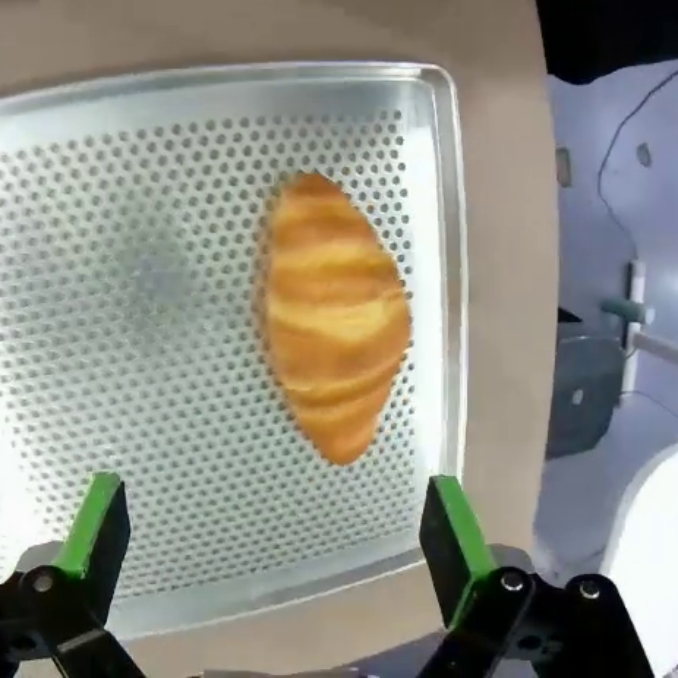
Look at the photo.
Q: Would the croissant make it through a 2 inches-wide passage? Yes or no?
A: No
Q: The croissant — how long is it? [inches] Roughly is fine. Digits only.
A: 5
